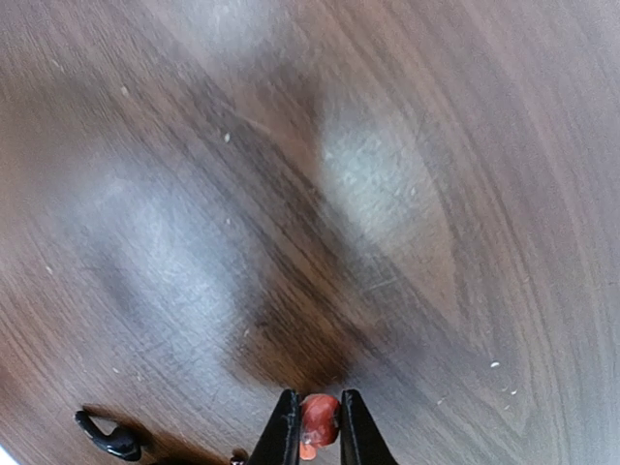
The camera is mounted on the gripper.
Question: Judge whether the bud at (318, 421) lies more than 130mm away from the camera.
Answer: No

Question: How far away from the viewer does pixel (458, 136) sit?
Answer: Somewhere near 85mm.

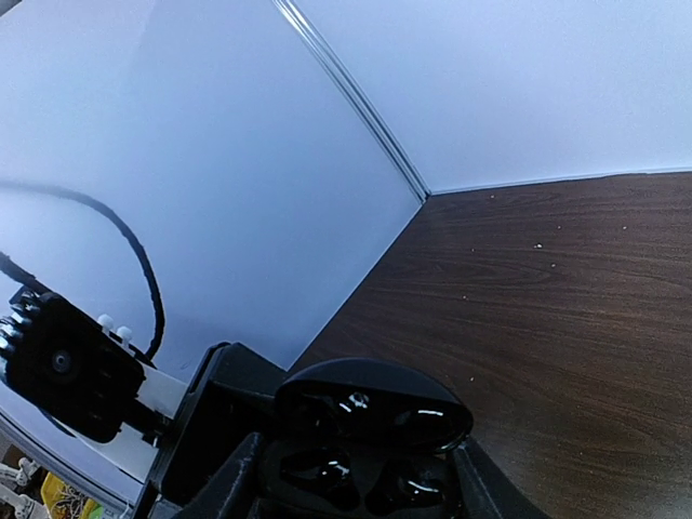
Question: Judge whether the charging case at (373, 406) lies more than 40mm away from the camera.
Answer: Yes

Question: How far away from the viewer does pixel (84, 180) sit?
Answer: Somewhere near 518mm.

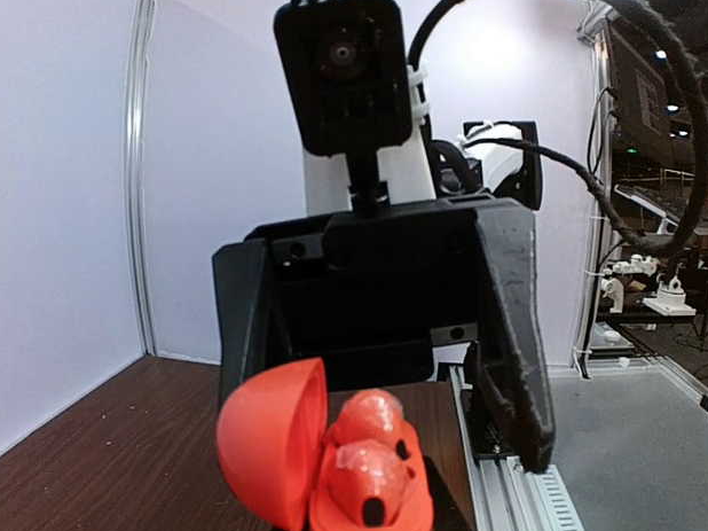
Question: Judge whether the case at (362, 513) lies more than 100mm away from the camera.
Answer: No

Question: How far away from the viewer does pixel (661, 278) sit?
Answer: Somewhere near 1034mm.

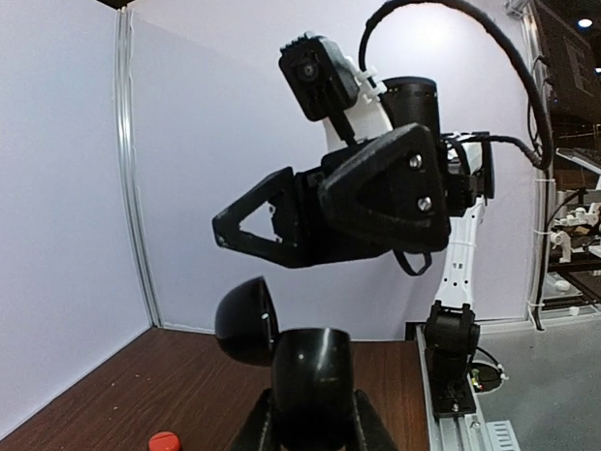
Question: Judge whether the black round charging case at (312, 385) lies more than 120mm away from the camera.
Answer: No

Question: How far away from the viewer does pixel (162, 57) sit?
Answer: Somewhere near 753mm.

